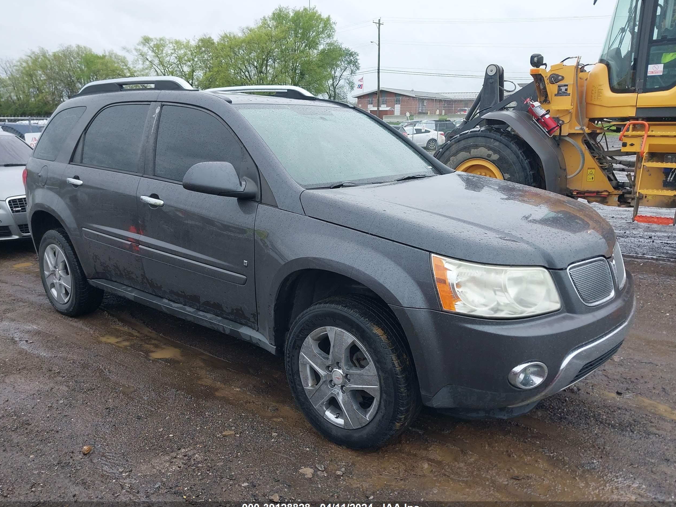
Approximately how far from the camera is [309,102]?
4086mm

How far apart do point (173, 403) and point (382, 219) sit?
1.78m

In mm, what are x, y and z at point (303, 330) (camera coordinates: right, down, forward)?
(-181, 409, 2880)

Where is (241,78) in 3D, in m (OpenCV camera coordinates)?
(-11.80, -21.48, 66.73)

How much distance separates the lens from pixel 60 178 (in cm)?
442

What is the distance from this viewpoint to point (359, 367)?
9.13 ft

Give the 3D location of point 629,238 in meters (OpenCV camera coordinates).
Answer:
(3.96, -0.20, 7.42)

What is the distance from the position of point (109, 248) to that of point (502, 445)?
119 inches

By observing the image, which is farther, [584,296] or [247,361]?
[247,361]

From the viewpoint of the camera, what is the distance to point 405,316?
2492mm

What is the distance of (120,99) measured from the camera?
416cm

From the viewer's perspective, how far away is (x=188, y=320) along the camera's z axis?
12.0 ft

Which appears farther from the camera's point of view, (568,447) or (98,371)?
(98,371)

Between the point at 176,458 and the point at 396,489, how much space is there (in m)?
1.13

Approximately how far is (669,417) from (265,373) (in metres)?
2.47

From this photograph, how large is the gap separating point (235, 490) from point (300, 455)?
1.29ft

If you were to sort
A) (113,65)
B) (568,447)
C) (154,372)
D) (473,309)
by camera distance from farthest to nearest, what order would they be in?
(113,65), (154,372), (568,447), (473,309)

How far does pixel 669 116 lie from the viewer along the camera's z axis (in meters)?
6.57

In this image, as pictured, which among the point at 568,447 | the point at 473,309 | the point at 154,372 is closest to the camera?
the point at 473,309

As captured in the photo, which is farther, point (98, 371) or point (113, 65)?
point (113, 65)

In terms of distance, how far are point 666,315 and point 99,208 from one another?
467 cm

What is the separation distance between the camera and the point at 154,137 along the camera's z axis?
377 cm

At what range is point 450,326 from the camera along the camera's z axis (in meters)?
2.41
